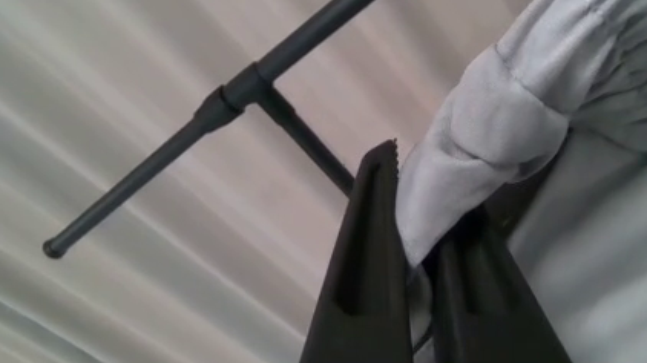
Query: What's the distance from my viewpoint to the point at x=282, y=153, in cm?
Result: Approximately 117.6 centimeters.
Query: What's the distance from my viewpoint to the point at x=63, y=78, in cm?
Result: Approximately 108.7 centimeters.
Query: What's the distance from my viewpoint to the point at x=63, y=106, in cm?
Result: Approximately 111.6 centimeters.
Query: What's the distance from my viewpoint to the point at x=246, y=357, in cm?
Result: Approximately 148.3 centimeters.
